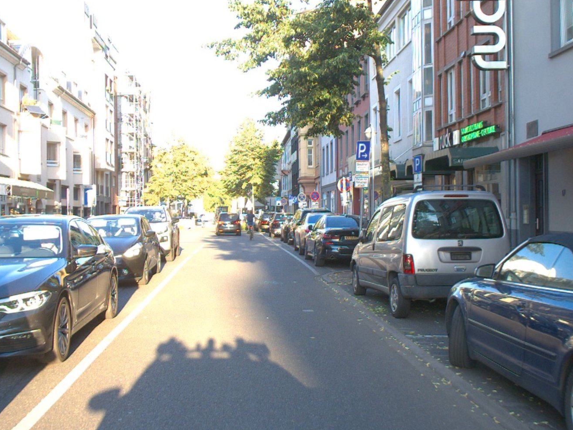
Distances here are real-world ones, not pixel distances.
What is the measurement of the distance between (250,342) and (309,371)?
1.73 metres

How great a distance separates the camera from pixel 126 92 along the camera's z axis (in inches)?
3082

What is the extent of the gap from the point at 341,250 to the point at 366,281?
6739 mm

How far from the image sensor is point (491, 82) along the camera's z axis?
19.0 meters

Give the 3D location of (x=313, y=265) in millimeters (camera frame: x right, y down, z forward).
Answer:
(765, 1380, 20099)

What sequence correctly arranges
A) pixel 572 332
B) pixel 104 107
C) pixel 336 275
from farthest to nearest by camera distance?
1. pixel 104 107
2. pixel 336 275
3. pixel 572 332

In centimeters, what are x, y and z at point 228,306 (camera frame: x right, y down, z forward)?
(-95, 145, 1157)

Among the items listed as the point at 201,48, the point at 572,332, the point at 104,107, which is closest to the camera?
the point at 572,332

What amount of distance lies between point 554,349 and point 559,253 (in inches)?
32.2

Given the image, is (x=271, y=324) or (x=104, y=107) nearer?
(x=271, y=324)

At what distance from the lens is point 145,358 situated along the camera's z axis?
24.1ft

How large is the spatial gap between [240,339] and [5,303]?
119 inches

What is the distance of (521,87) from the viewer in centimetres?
1690

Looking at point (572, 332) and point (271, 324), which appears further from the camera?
point (271, 324)

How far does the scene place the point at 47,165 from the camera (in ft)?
158

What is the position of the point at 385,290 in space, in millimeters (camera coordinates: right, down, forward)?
(1590, 1158, 11309)

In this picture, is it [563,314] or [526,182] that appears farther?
[526,182]

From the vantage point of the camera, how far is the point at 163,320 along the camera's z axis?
9887 millimetres

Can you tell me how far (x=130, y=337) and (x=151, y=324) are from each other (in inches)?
40.9

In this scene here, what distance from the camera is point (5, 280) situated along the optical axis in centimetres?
669

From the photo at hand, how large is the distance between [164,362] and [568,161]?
10635 mm

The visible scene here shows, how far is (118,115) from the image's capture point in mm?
77463

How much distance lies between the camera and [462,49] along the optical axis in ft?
70.1
